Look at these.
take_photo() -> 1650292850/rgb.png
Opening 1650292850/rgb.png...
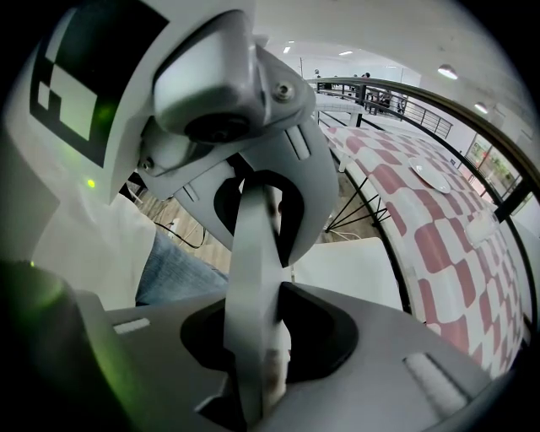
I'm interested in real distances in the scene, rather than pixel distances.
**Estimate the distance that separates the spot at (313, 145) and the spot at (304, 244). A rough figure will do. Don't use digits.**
Three inches

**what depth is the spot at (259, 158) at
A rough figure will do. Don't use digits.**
Three inches

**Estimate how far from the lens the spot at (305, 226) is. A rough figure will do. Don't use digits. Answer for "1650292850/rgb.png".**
Four inches

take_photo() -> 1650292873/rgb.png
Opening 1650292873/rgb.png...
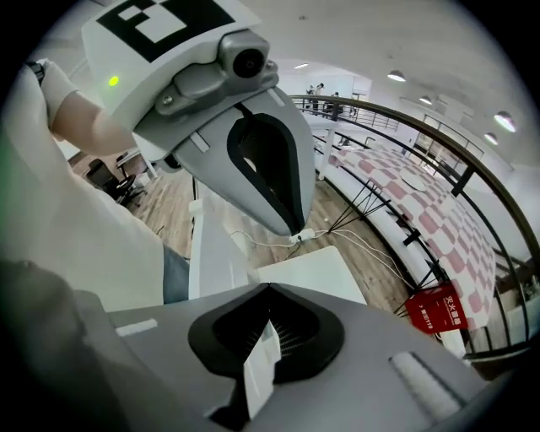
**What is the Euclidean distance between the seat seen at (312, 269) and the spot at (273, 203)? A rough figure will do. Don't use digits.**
Twenty inches

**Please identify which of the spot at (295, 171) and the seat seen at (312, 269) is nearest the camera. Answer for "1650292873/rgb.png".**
The spot at (295, 171)

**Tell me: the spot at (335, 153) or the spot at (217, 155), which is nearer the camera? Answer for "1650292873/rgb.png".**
The spot at (217, 155)

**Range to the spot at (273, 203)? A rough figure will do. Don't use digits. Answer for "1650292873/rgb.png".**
Four inches

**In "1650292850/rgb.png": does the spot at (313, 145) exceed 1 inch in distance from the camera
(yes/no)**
Yes

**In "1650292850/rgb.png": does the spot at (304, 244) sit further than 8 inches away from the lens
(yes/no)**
No

